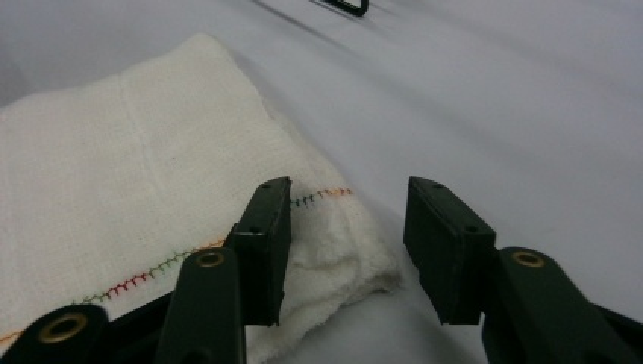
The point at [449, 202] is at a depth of 3 in.
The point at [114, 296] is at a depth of 3 in.
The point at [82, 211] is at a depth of 4 in.
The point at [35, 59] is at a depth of 7 in.
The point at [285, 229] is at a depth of 3 in.
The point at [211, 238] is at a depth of 4 in.
